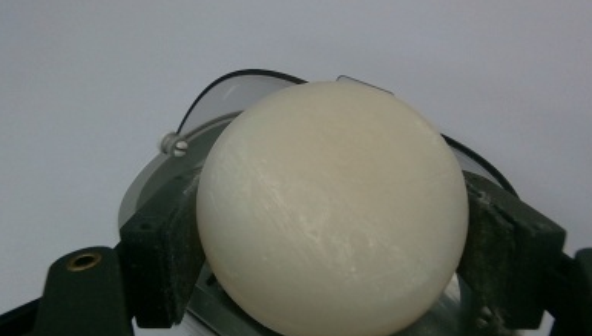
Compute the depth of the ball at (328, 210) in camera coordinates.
approx. 7.0 cm
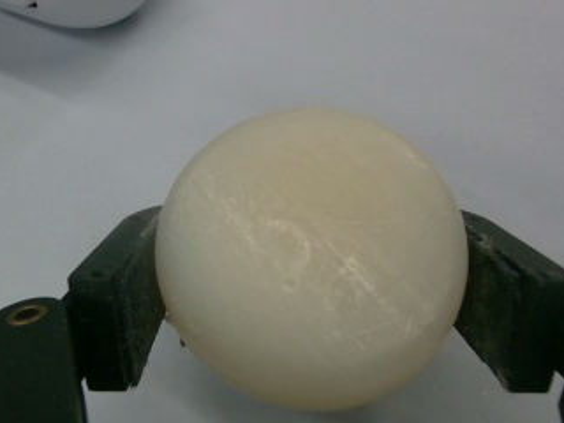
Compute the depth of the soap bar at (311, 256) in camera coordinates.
approx. 7.0 cm
